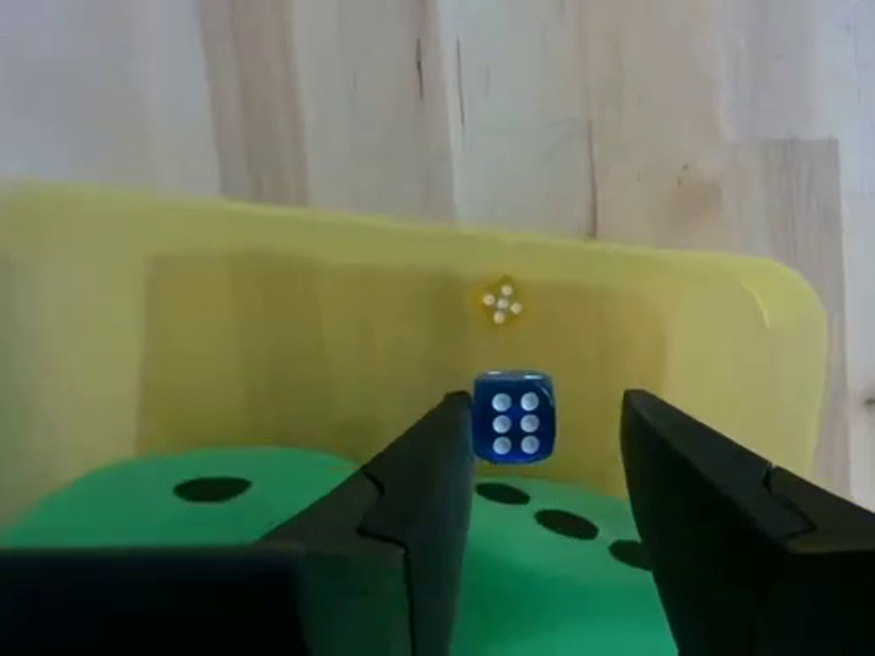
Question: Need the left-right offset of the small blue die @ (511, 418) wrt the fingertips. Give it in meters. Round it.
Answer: left 0.01 m

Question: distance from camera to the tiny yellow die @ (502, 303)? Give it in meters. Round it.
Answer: 0.19 m

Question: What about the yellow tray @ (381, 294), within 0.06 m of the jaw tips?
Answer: no

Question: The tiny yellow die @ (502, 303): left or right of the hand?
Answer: left

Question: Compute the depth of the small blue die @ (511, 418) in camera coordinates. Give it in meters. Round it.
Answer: 0.13 m

